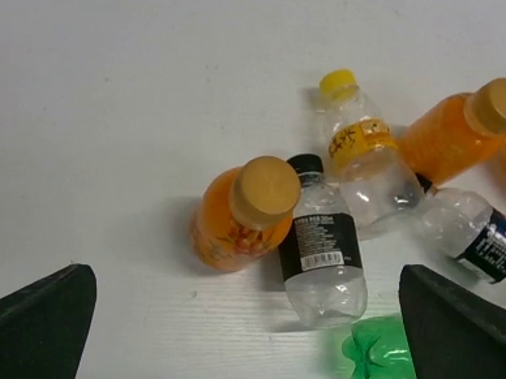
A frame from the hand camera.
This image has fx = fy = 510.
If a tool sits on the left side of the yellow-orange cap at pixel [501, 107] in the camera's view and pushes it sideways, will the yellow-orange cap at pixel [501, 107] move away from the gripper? yes
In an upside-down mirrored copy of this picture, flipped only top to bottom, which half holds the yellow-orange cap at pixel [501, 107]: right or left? right
